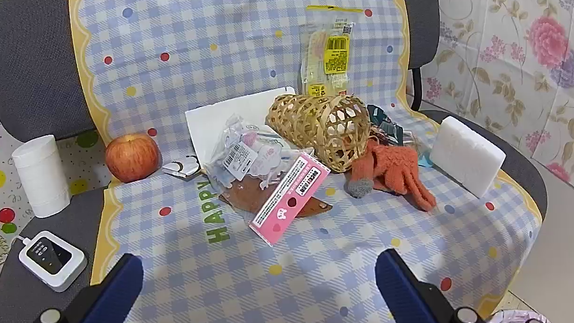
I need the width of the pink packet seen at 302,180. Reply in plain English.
To grasp the pink packet seen at 302,180, the gripper must open about 3.2 cm.
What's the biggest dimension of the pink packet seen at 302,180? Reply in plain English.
The longest measurement of the pink packet seen at 302,180 is around 9.3 cm.
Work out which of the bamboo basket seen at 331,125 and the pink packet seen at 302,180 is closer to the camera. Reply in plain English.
Comparing the bamboo basket seen at 331,125 and the pink packet seen at 302,180, the smaller distance from the camera belongs to the pink packet.
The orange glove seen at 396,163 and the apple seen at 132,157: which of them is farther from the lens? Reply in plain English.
From the camera's viewpoint, the farther of the orange glove seen at 396,163 and the apple seen at 132,157 is the apple.
